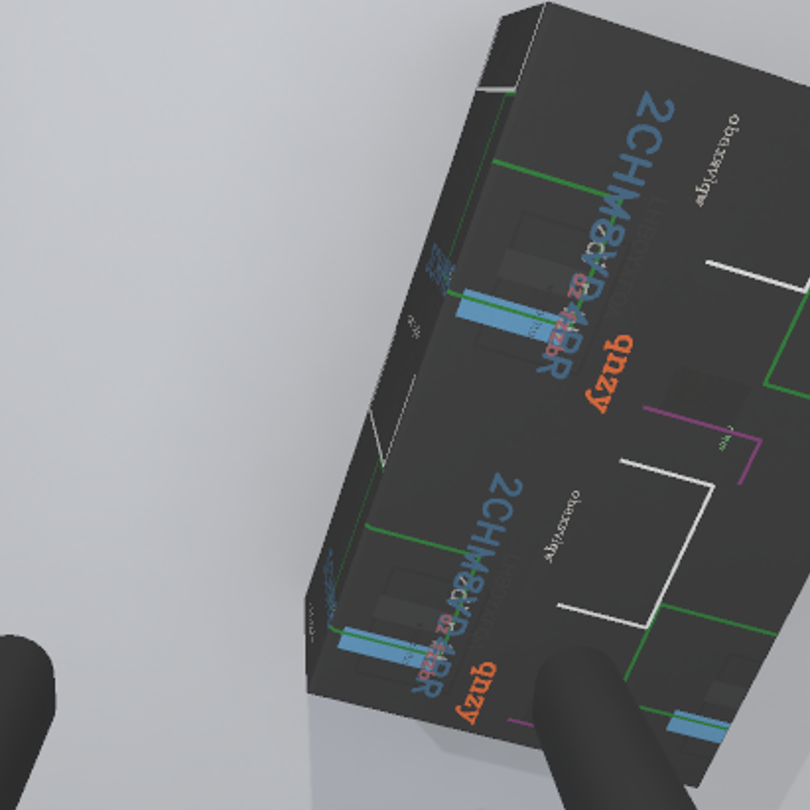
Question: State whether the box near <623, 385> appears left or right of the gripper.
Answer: Right.

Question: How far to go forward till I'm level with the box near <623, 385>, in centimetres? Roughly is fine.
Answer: ~4 cm.

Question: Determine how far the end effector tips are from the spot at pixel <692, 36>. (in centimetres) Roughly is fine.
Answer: ~12 cm.

